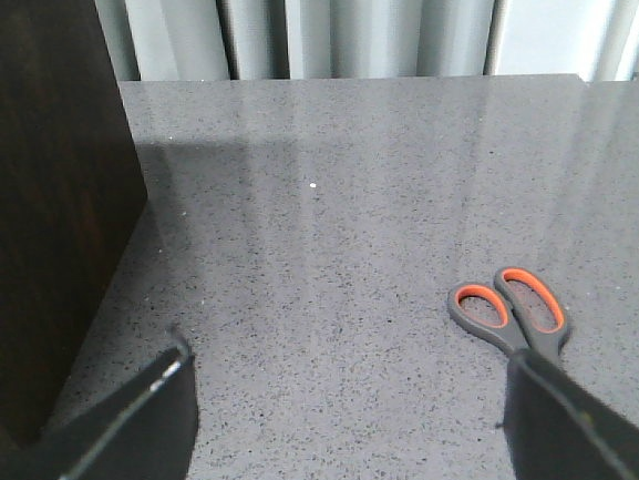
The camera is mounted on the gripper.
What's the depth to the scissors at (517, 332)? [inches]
Roughly 14.3 in from the viewpoint.
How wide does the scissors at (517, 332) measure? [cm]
Around 7.8 cm across.
